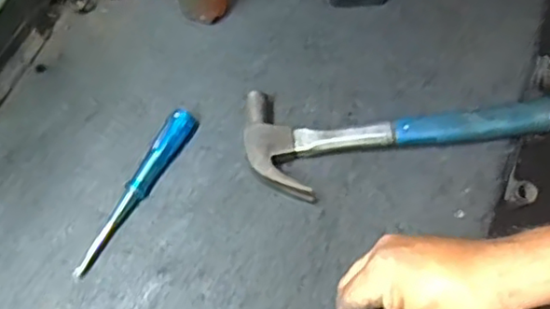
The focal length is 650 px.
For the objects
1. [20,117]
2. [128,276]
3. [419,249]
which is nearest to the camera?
[419,249]

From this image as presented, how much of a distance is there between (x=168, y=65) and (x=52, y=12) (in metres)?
0.165

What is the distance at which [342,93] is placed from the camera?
733mm

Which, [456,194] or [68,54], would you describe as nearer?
[456,194]

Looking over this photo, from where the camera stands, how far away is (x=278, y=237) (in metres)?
0.652

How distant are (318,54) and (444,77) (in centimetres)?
14.8

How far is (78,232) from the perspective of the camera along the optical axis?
66.7cm

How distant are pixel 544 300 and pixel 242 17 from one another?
49.4 cm

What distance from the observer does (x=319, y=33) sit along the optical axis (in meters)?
0.771

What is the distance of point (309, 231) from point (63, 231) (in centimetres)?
25.2

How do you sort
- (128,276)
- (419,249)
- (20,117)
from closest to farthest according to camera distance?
(419,249), (128,276), (20,117)

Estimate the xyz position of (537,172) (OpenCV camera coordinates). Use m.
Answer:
(0.670, 0.045, 1.644)

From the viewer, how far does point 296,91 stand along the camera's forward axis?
28.90 inches

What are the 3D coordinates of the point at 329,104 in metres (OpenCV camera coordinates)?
(0.061, -0.057, 0.725)

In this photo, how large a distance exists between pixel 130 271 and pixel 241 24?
1.051 ft

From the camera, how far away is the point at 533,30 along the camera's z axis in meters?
0.759

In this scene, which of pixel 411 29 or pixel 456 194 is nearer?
pixel 456 194

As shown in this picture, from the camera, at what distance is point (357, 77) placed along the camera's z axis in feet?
2.440

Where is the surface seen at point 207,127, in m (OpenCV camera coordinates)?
(-0.076, -0.030, 0.725)

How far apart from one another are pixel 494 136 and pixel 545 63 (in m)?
0.129

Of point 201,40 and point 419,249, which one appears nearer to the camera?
point 419,249

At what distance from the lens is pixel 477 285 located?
430mm

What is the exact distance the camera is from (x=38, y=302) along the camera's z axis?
636 mm
